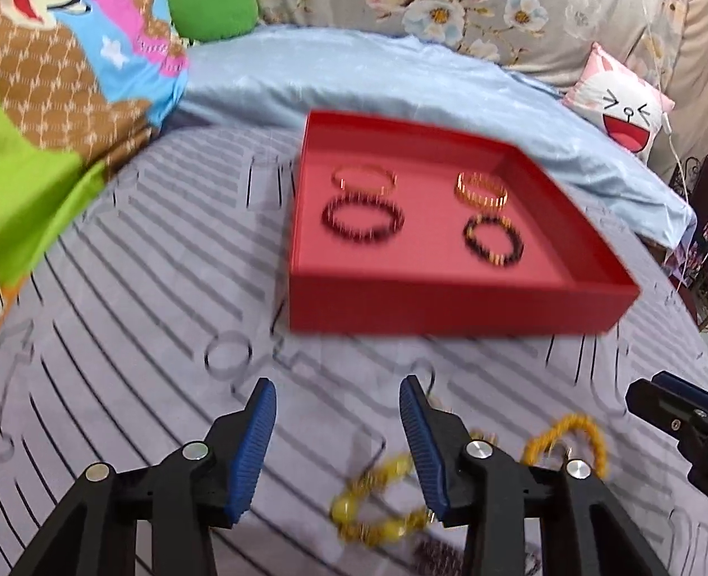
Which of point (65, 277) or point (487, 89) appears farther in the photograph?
point (487, 89)

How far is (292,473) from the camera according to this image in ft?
0.44

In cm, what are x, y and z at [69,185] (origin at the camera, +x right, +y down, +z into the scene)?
(-27.8, -10.4, 24.3)

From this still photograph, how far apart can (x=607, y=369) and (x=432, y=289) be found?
0.541 ft

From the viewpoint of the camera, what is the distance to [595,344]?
0.21m

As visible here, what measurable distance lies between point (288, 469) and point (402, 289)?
98mm

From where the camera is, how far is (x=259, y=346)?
0.584 feet

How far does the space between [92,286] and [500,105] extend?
714mm

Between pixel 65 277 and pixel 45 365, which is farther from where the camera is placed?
pixel 65 277

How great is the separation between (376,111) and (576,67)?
1.12m

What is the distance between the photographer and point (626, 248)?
0.34 metres

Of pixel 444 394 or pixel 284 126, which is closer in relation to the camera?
pixel 444 394

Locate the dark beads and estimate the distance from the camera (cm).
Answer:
(440, 565), 11.2 cm

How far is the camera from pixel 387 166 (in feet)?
1.13

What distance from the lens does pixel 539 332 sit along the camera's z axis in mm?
204

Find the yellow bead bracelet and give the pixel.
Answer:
(375, 508)

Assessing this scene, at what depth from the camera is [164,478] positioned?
0.06 metres

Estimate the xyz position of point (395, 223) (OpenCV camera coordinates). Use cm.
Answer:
(3.3, -5.1, 26.7)

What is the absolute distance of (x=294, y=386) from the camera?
0.17 meters
